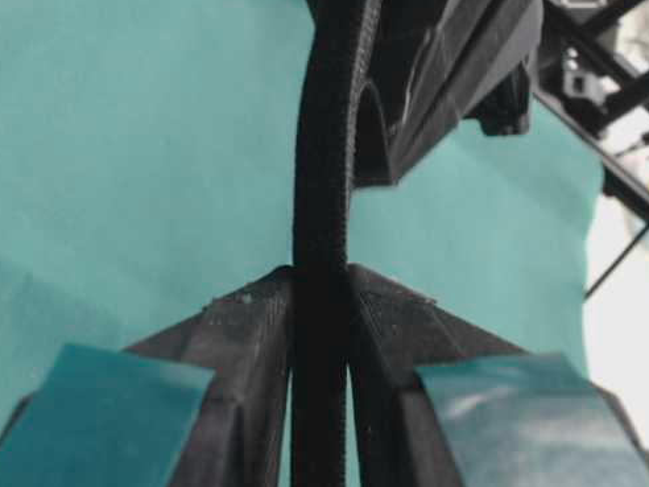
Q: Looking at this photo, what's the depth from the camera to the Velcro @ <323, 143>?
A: It's roughly 145 millimetres from the lens.
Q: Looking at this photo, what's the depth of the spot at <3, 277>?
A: It's roughly 316 millimetres from the lens.
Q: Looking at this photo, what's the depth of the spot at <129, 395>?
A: It's roughly 78 millimetres from the lens.
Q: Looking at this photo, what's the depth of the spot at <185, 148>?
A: It's roughly 412 millimetres from the lens.
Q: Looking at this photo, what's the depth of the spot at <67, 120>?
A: It's roughly 373 millimetres from the lens.
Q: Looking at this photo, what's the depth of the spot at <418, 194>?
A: It's roughly 519 millimetres from the lens.
